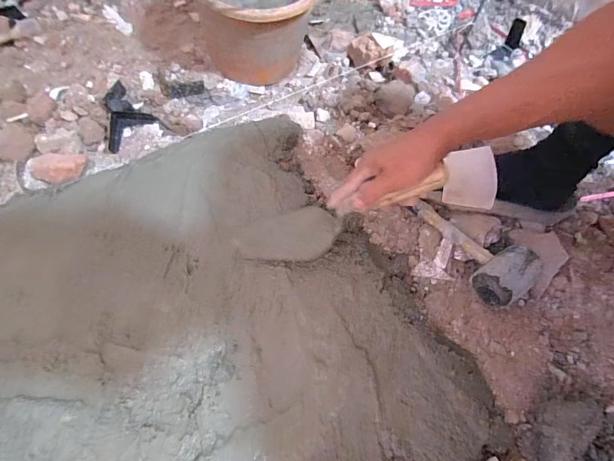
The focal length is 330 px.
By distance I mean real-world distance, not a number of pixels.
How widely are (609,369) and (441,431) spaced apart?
0.25 meters

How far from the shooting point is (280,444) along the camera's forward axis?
1.185ft

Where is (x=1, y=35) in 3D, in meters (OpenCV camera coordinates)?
(-0.692, -0.440, 0.758)

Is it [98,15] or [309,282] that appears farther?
[98,15]

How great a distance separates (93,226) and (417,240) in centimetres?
48.7

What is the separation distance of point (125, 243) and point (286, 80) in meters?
0.47

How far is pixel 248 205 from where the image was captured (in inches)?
20.20

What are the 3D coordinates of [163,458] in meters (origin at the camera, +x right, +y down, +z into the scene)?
(-0.152, 0.242, 0.354)

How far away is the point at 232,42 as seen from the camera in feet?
1.93

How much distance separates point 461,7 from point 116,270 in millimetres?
989

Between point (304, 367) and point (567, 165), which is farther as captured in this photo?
point (567, 165)

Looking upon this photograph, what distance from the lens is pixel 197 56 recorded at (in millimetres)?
739

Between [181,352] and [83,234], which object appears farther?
[83,234]

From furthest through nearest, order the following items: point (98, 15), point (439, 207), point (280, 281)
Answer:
point (98, 15) > point (439, 207) > point (280, 281)

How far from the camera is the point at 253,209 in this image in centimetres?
50.8

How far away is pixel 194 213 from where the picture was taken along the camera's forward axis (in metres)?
0.50

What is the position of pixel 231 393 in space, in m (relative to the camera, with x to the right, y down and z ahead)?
(-0.087, 0.189, 0.386)

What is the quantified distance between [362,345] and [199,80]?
1.976 feet

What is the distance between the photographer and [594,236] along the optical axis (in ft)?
1.72

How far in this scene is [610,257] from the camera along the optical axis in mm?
501

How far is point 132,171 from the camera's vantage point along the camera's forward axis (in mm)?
548

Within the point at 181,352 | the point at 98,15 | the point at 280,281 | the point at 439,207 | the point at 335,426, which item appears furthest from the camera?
the point at 98,15

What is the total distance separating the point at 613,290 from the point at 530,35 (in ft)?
2.04
